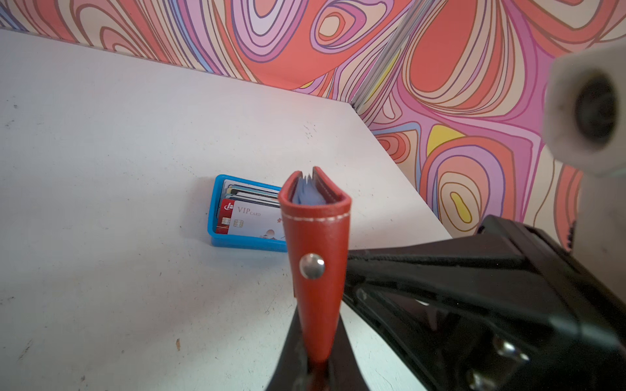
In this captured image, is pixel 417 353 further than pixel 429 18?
No

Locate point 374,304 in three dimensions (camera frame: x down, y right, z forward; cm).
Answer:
(5.0, 2.8, 10.5)

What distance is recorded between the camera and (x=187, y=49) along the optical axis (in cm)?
49.0

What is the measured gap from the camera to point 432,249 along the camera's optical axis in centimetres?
9.9

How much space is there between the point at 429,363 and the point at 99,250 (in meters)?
0.31

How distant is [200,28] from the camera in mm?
476

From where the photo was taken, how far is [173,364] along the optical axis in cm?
20.8

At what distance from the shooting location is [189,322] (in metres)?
0.23

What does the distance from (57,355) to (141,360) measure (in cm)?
5.9

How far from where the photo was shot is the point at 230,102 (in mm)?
486

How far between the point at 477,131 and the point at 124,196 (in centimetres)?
78.1

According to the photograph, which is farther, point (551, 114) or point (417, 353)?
point (417, 353)

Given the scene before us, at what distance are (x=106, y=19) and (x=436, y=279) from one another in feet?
2.04

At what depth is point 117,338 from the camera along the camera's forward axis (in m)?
0.20

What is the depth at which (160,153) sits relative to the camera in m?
0.33

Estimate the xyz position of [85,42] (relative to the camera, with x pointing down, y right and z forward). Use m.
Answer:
(-0.260, -0.425, 0.404)

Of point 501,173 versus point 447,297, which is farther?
point 501,173

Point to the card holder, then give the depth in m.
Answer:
(315, 237), 0.059 m
